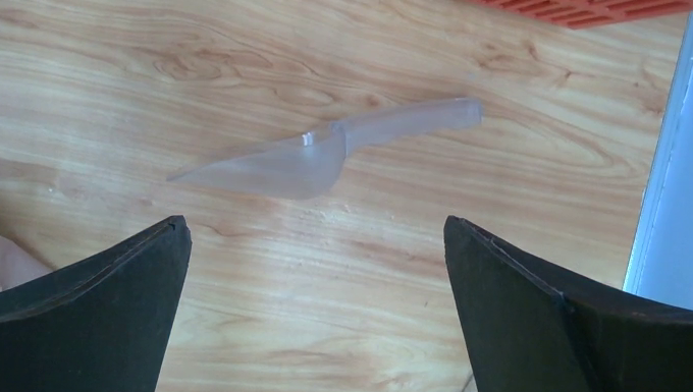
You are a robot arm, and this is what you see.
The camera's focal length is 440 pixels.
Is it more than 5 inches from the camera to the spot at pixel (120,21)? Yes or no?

yes

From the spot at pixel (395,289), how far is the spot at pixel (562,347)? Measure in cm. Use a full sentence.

The spot at pixel (395,289) and the spot at pixel (562,347) are 28.1 centimeters apart.

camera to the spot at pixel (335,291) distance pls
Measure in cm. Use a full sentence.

In this image, the depth of the spot at pixel (335,291) is roughly 34.7 centimeters.

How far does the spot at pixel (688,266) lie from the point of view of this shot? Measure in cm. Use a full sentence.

Relative to the camera, the spot at pixel (688,266) sits at a depth of 41.9 centimeters.

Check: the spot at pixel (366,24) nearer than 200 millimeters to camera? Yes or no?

no

